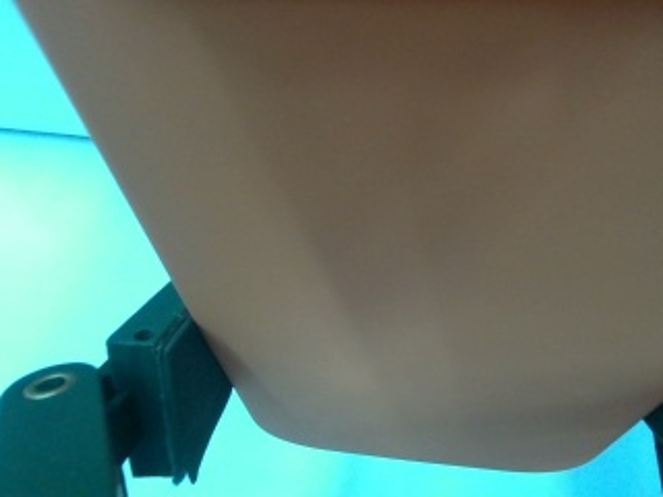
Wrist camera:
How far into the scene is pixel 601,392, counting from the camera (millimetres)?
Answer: 65mm.
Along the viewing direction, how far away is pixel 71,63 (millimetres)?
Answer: 43mm.
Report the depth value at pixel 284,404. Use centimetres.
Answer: 8.9cm.
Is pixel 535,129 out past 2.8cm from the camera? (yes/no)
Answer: Yes.
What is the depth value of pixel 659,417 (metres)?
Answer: 0.068m.
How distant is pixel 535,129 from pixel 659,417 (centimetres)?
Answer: 6.0cm.
